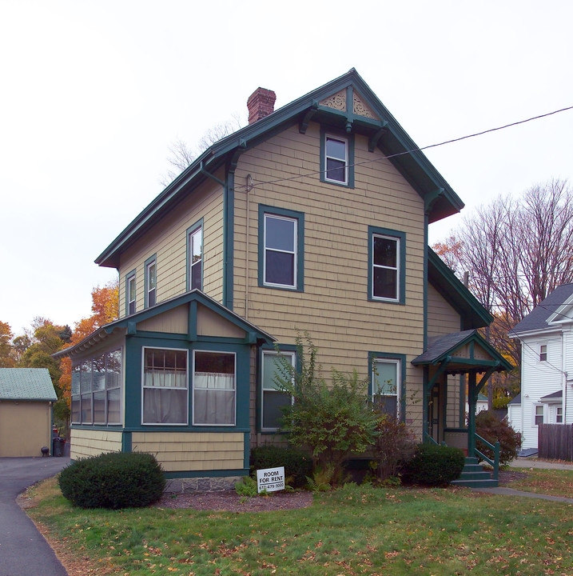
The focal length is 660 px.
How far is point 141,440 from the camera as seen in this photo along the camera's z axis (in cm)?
1246

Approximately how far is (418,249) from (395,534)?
31.4 ft

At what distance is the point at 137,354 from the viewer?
12.6 meters

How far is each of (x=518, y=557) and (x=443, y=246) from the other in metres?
36.2

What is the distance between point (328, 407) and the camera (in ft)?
44.1

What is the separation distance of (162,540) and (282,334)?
690cm

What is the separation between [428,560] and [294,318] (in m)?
7.81

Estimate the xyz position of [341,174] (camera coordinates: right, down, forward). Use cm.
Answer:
(138, -282, 1658)

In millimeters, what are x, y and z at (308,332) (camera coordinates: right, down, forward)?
(501, 1030, 15430)

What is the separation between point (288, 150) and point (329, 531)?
30.2ft

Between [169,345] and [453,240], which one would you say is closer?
[169,345]

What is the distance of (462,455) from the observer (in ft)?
49.4

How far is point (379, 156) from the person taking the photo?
17203 mm

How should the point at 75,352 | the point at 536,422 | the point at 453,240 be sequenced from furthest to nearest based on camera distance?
1. the point at 453,240
2. the point at 536,422
3. the point at 75,352

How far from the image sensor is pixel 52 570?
25.4 feet

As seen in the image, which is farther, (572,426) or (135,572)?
(572,426)

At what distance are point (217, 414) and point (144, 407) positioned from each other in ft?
4.99

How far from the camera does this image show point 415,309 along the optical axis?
17.2 m

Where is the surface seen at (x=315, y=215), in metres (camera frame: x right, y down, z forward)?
(0.69, -1.73, 15.89)

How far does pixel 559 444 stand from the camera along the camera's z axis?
97.0 feet

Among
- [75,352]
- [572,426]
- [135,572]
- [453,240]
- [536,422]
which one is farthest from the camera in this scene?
[453,240]

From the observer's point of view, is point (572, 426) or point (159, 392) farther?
point (572, 426)

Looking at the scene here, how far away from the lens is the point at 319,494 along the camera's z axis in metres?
12.5
